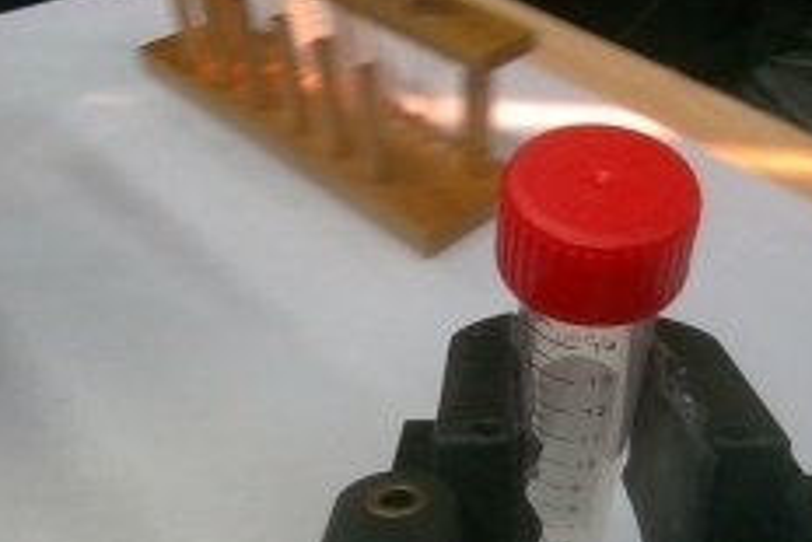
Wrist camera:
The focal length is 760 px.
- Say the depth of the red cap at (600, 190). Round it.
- That's 6 cm.
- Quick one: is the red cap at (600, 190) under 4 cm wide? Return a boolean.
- True
